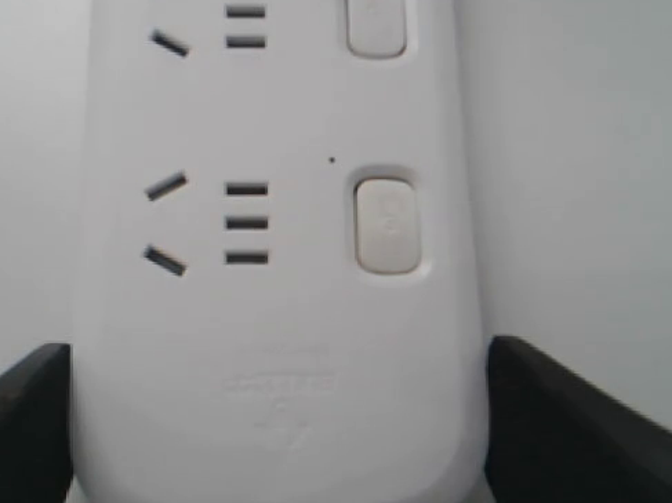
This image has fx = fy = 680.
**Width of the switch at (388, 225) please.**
A grasp on the switch at (388, 225) requires a jaw opening of about 1.1 centimeters.

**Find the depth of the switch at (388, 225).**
The distance between the lens and the switch at (388, 225) is 11.4 centimeters.

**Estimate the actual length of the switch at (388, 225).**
The span of the switch at (388, 225) along its longest direction is 1.6 centimeters.

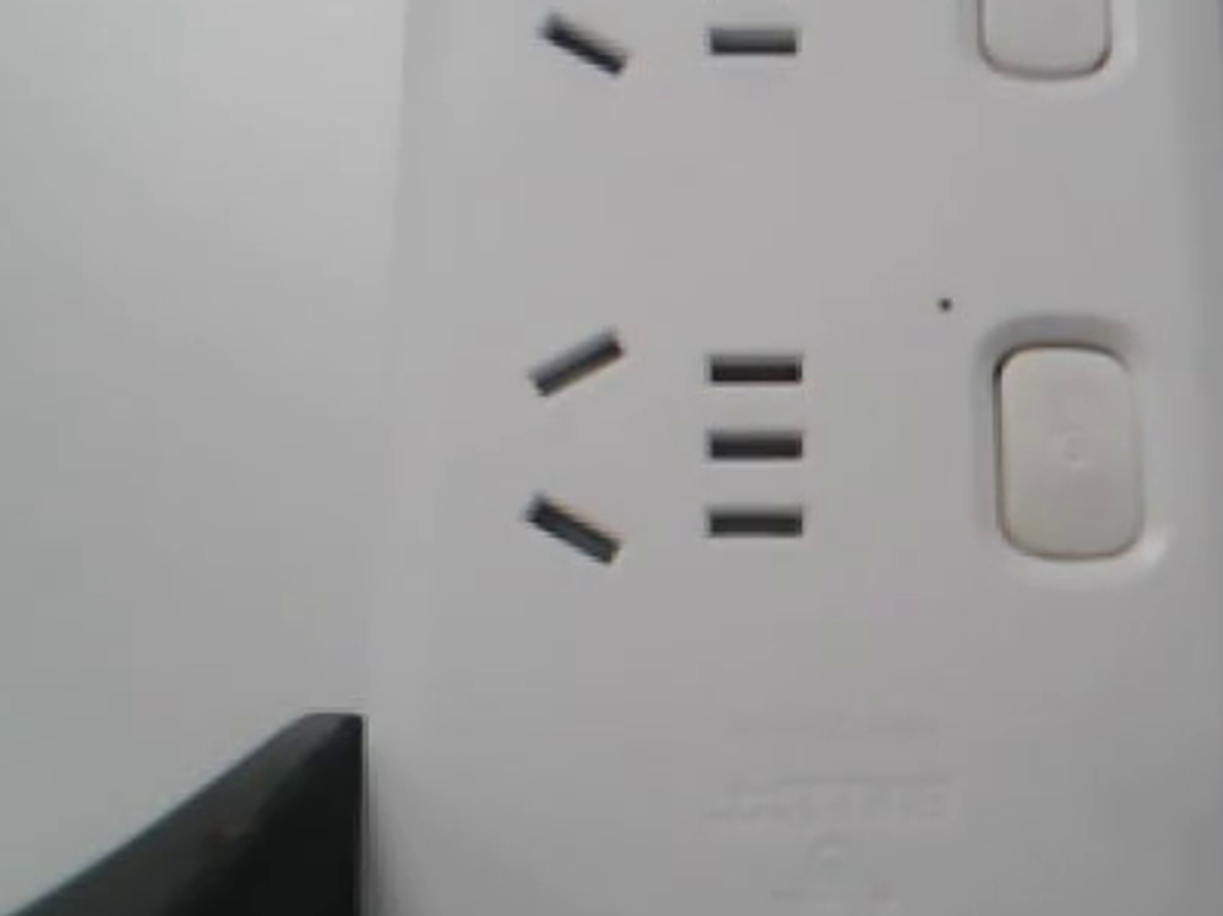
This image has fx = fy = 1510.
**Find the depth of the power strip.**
The distance between the lens and the power strip is 10.8 centimeters.

